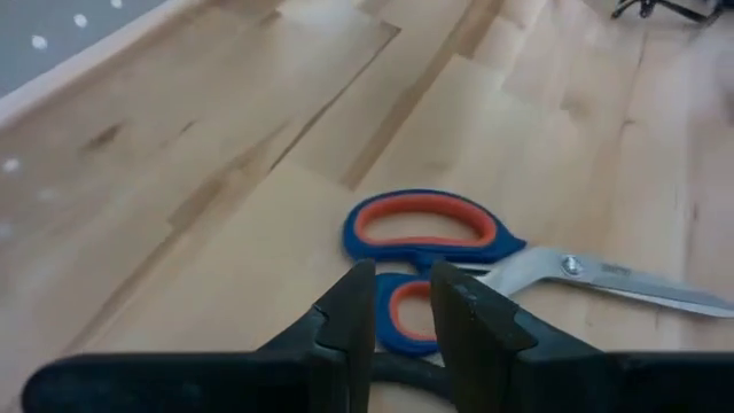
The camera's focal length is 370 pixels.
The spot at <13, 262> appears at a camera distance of 0.155 m.
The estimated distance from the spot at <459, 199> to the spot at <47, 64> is 0.233 m.
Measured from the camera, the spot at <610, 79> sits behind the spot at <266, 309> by 0.131 m.
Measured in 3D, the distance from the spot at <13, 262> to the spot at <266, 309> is 0.108 m.
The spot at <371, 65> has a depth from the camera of 0.258 m.
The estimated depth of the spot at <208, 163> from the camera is 0.196 m.
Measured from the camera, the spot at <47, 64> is 0.199 m away.
